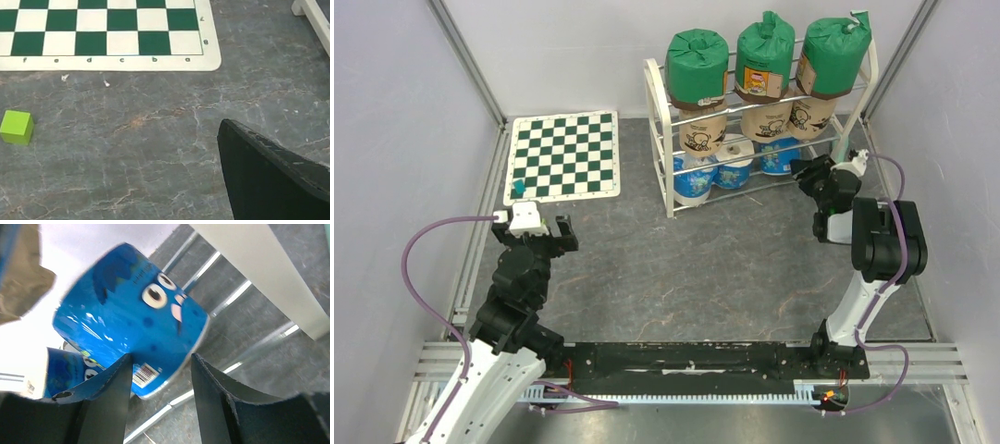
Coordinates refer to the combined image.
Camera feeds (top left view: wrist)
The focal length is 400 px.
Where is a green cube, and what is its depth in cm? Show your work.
Pixel: (16, 126)
Edges: (14, 144), (19, 110)
Size in the image = sqrt((19 - 14)^2 + (144 - 110)^2) = 34 px
Real size: about 3.4 cm
Distance from the camera = focal length * real size / size in the image = 400 * 3.4 / 34 = 40.0 cm
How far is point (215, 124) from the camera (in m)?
0.409
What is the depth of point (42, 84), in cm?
43.8
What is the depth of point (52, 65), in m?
0.453
